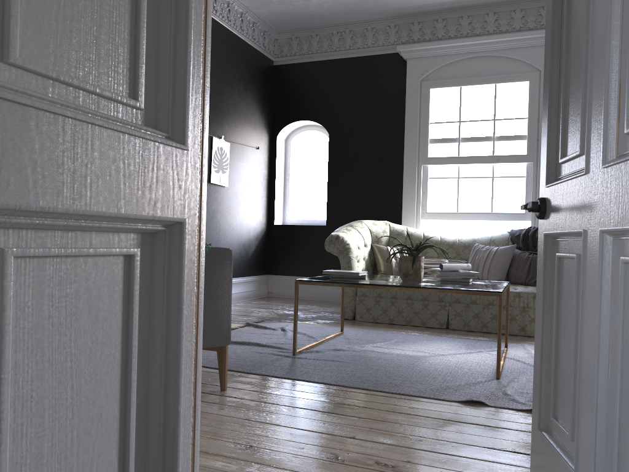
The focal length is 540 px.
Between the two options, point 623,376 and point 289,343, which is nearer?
point 623,376

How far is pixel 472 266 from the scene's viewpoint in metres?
6.12

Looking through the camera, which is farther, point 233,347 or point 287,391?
point 233,347

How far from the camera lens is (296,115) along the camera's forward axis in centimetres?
801

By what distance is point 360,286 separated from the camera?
381cm

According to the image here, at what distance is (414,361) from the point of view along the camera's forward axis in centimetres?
391

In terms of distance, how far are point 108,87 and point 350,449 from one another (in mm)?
1723

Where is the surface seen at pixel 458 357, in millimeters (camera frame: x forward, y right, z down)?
(4090, 1082, 834)

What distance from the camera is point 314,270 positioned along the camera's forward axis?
7894 mm

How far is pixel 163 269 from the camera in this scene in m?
1.21

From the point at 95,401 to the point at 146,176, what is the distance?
46 centimetres

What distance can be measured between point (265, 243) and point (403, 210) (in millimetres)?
2127

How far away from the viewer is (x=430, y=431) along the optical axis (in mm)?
2483

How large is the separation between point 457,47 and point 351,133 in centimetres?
177

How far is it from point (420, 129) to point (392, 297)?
2590mm

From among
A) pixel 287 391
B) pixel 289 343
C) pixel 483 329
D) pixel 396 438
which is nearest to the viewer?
pixel 396 438

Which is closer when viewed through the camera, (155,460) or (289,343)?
(155,460)

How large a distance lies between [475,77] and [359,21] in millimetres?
1808

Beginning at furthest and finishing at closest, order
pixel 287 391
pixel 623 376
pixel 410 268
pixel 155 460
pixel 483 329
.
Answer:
pixel 483 329 → pixel 410 268 → pixel 287 391 → pixel 623 376 → pixel 155 460

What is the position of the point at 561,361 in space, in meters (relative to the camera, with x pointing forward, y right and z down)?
(1.76, 0.80, 0.37)

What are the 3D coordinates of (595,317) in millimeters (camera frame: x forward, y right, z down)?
(1437, 742, 186)

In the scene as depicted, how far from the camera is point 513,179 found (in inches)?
270

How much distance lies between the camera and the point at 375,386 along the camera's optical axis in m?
3.19
